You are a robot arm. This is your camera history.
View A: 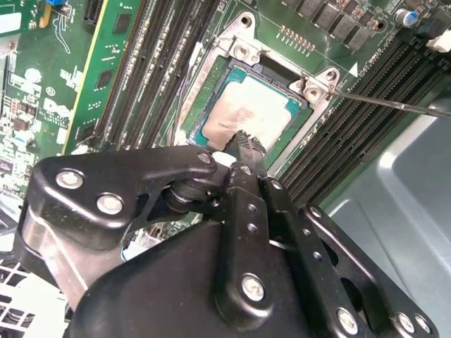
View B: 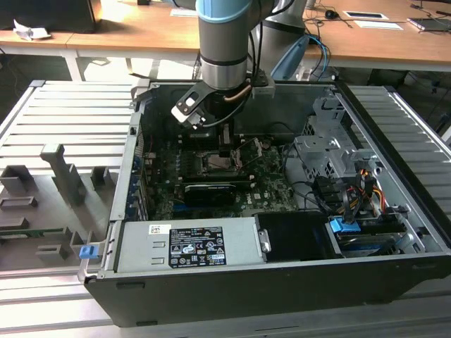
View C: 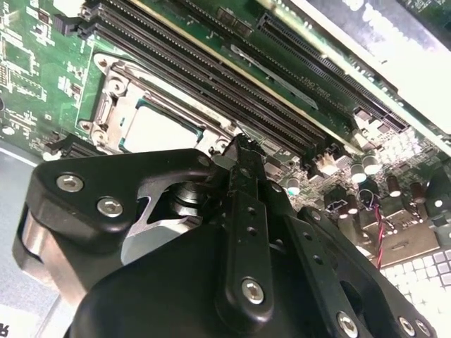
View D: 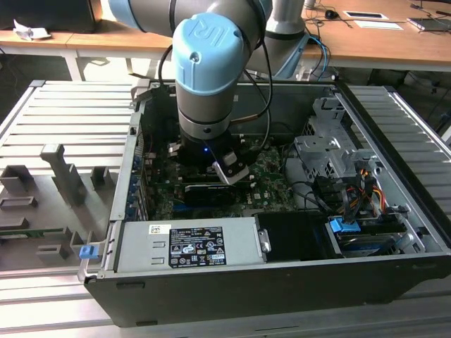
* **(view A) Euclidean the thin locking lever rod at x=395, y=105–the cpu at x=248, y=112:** 7.3 cm
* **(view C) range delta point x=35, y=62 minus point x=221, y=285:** 9.7 cm
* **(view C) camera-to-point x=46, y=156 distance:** 19.3 cm
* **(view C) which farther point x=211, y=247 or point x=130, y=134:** Point x=130, y=134
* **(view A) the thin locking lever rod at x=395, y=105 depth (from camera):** 11.5 cm
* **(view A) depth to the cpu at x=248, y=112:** 16.1 cm
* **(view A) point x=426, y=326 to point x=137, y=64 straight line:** 16.6 cm
